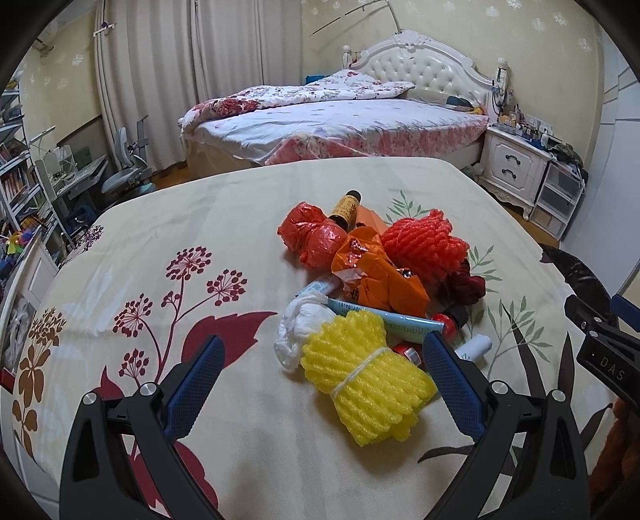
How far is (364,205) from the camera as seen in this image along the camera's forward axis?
11.98 inches

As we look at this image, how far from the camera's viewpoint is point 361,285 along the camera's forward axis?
168 millimetres

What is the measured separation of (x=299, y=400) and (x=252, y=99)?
4.647ft

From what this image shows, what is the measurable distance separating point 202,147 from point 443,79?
6.893 feet

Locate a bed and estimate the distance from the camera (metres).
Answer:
[340, 124], 0.691 metres

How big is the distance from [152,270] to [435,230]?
29.1cm

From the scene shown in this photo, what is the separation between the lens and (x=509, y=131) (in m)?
1.225

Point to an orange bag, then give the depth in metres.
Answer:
(380, 276), 0.156 metres

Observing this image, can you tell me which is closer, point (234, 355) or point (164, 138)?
point (234, 355)

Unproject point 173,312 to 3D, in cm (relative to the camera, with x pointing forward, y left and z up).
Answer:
(19.4, 13.8, -4.0)

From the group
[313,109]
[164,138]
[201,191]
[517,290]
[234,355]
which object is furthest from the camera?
[164,138]

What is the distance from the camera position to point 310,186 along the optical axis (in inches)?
13.67

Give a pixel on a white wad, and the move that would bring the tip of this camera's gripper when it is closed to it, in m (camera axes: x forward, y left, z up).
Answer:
(304, 328), offset (0.012, 0.011, 0.000)

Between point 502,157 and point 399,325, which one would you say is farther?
point 502,157

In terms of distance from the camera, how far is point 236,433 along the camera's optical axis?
4.91 inches

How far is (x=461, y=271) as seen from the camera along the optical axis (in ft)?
0.608

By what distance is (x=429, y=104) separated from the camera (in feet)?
4.854

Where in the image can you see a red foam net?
(423, 239)

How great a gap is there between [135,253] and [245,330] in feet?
0.731

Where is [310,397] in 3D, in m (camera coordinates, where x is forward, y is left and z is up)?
(0.144, 0.008, -0.083)

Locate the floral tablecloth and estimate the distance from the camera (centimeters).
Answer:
(167, 224), 30.4 centimeters

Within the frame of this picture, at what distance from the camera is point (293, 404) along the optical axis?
5.54 inches

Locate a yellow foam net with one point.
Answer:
(365, 383)
